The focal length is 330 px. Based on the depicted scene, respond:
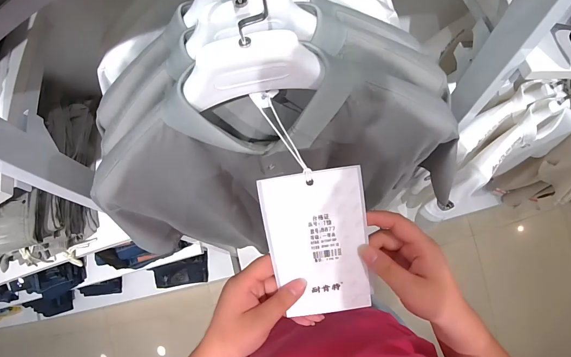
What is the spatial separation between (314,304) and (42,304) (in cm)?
161.8

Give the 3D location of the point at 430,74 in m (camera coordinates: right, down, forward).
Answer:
(0.162, -0.126, 0.347)

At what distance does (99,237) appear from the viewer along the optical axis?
615mm

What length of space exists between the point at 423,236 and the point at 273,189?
136mm

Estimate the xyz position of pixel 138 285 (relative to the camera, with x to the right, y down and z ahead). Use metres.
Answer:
(-0.656, 0.437, 1.307)

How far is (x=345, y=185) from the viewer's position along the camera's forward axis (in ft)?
0.93

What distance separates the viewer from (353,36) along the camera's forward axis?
336mm

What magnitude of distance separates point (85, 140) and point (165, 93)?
0.47 metres

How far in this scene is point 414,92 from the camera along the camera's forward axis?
31.9cm

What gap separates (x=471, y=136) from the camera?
611 mm

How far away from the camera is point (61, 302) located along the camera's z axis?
1.24 m

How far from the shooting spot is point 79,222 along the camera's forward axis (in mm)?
604

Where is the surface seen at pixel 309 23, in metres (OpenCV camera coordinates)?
(0.019, -0.148, 0.293)

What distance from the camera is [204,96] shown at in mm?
272

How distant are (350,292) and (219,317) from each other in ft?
0.41

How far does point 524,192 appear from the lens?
1.11 m
